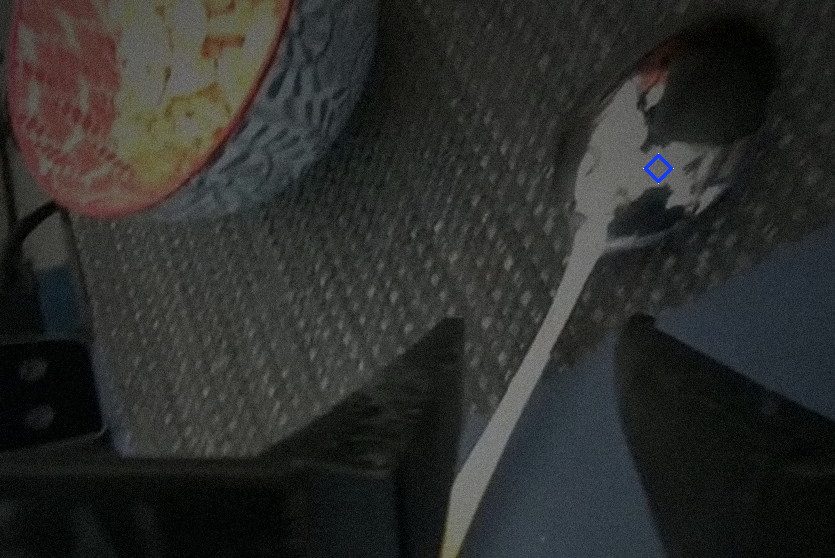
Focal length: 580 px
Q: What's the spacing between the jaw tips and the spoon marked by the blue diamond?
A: about 4.2 centimetres
